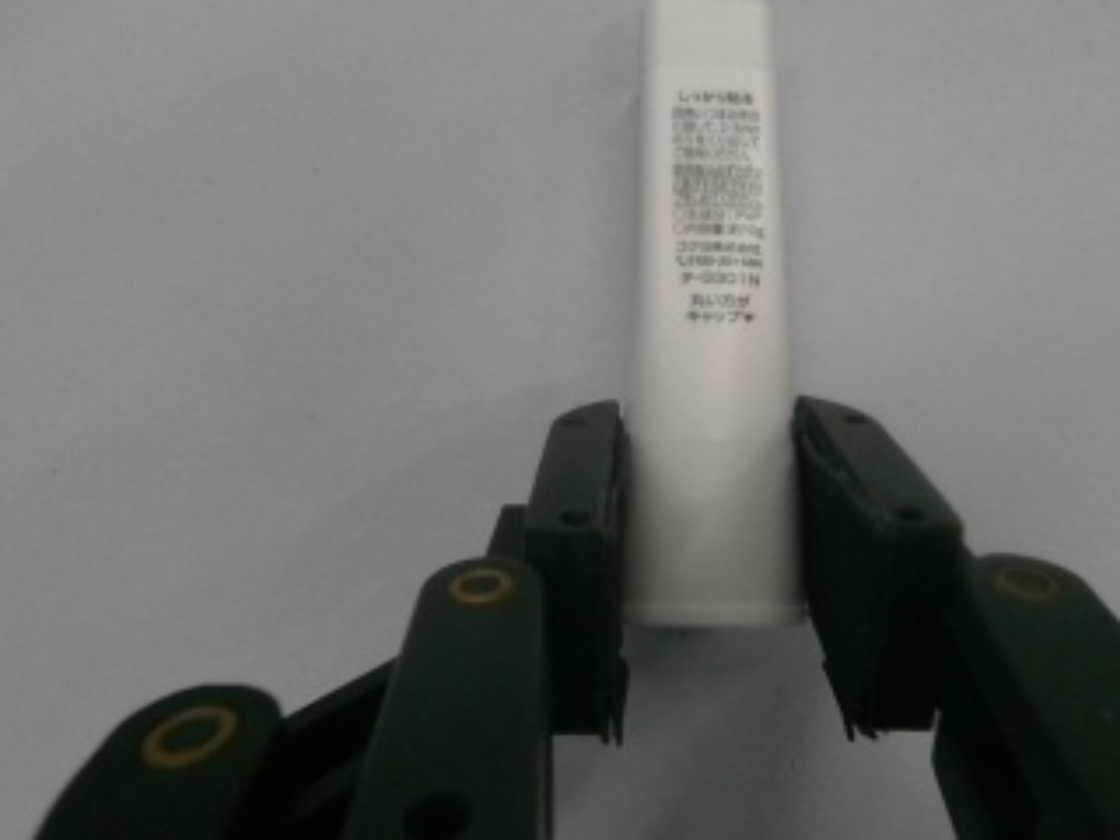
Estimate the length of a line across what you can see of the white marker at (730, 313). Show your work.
Real size ~ 1.7 cm
Edge pixels: (638, 313), (785, 313)
Size in the image = 785 - 638 = 147 px
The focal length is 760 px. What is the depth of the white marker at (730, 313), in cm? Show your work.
Distance = focal length * real size / size in the image = 760 * 1.7 / 147 = 8.8 cm
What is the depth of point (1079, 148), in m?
0.129
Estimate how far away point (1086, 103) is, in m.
0.131
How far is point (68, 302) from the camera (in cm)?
11.9
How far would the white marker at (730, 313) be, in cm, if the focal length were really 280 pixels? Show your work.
Distance = focal length * real size / size in the image = 280 * 1.7 / 147 = 3.2 cm
